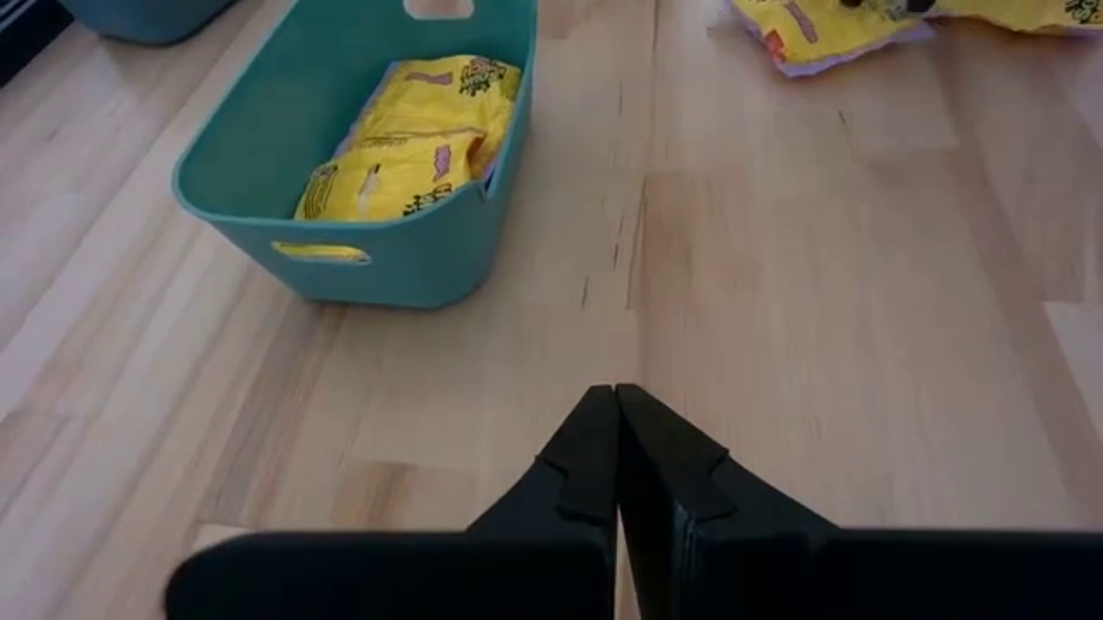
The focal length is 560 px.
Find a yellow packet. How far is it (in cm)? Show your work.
Pixel: (817, 33)
Opposite edges: (760, 38), (926, 38)
Apparent size = 926 − 760 = 166 px
Real size ≈ 8.5 cm
Depth = focal length × real size / apparent size = 560 × 8.5 / 166 = 28.7 cm
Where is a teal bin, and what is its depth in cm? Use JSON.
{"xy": [273, 131], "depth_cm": 22.3}
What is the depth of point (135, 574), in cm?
17.1
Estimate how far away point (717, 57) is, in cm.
28.5
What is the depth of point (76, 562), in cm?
17.5
